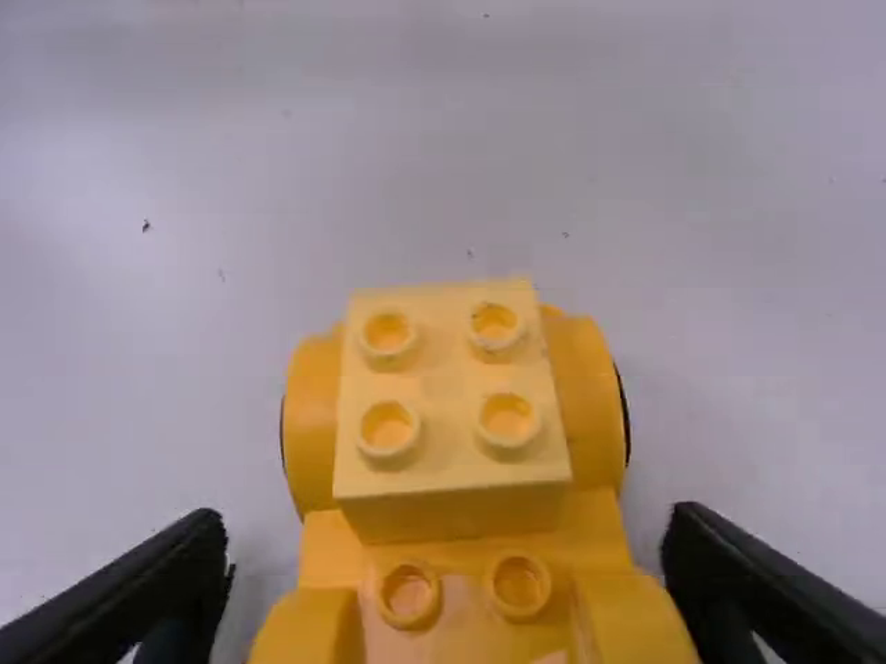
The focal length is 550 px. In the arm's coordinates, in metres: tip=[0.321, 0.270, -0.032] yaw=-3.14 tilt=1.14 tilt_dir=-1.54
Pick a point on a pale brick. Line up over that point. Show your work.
Pale brick: pixel (453, 394)
Going straight down, the gripper lands at: (448, 537)
Error right in the image ~ 0.003 m
Error up in the image ~ 0.011 m
Image right, in the arm's axes = (cos(yaw), sin(yaw)) = (cos(-3.14), sin(-3.14)) = (-1.000, -0.002)
Image up, in the arm's axes = (-sin(yaw), cos(yaw)) = (0.002, -1.000)
Move = error right * image right + error up * image up = 0.003 * (-1.000, -0.002) + 0.011 * (0.002, -1.000) = (-0.003, -0.011) m
Target = tip + move = (0.321, 0.270) + (-0.003, -0.011) = (0.318, 0.259) m
Length of the move = sqrt((-0.003)**2 + (-0.011)**2) = 0.011 m
Lined up before moving (within 0.02 m)? 0.011 < 0.02, so yes
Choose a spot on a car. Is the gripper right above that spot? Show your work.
Car: pixel (464, 609)
Going straight down, the gripper lands at: (448, 537)
Error right in the image ~ 0.003 m
Error up in the image ~ -0.014 m
Image right, in the arm's axes = (cos(yaw), sin(yaw)) = (cos(-3.14), sin(-3.14)) = (-1.000, -0.002)
Image up, in the arm's axes = (-sin(yaw), cos(yaw)) = (0.002, -1.000)
Move = error right * image right + error up * image up = 0.003 * (-1.000, -0.002) + (-0.014) * (0.002, -1.000) = (-0.003, 0.014) m
Target = tip + move = (0.321, 0.270) + (-0.003, 0.014) = (0.318, 0.284) m
Length of the move = sqrt((-0.003)**2 + 0.014**2) = 0.014 m
Lined up (within 0.02 m)? 0.014 < 0.02, so yes
